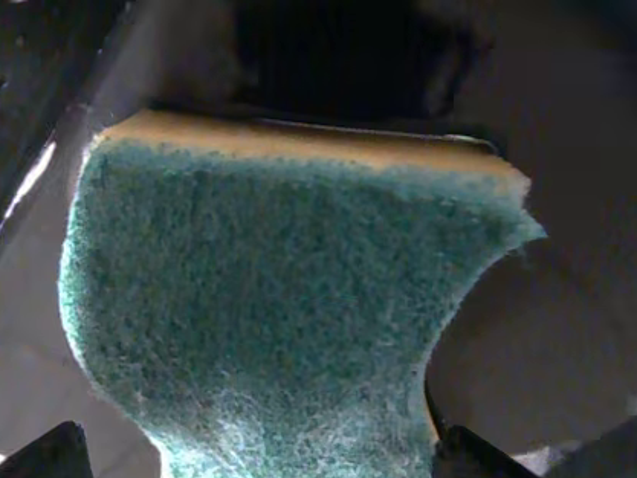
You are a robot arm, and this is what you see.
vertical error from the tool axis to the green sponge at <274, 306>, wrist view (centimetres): 3.4 up
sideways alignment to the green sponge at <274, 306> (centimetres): 0.3 to the right
